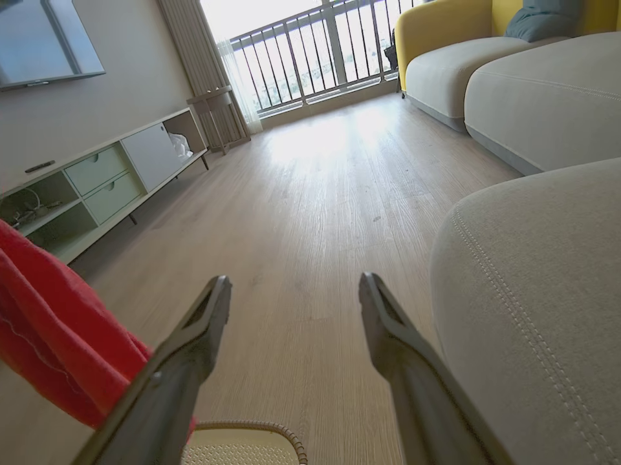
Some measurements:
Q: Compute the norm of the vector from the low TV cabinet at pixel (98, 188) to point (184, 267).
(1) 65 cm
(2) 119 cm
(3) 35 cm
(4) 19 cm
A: 1
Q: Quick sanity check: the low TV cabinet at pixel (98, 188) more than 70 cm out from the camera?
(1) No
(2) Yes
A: 2
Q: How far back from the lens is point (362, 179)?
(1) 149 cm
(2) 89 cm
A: 1
